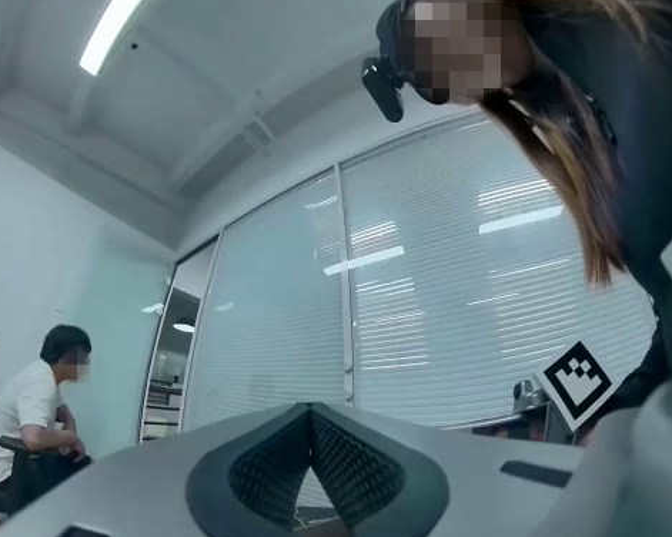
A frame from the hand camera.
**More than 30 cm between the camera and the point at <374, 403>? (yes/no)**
yes

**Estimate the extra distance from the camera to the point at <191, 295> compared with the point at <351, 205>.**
about 123.0 cm

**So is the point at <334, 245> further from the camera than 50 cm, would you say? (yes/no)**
yes

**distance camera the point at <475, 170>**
about 89.3 cm

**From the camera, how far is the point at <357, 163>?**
about 128.9 cm

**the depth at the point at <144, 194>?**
about 194.9 cm

